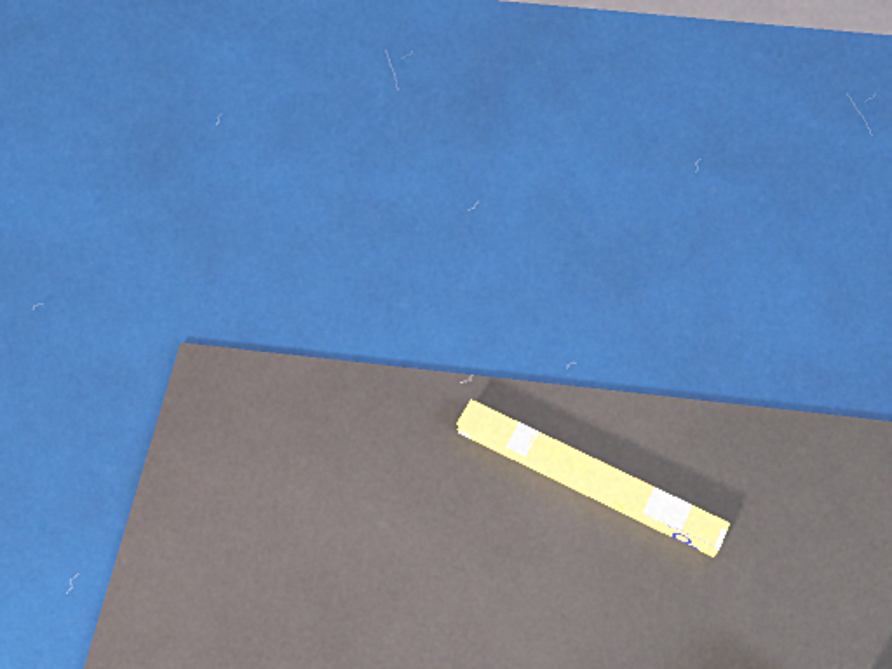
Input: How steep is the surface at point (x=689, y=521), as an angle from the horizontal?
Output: ~1 degree
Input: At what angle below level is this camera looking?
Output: ~60 degrees
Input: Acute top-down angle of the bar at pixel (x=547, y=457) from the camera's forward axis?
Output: ~62 degrees
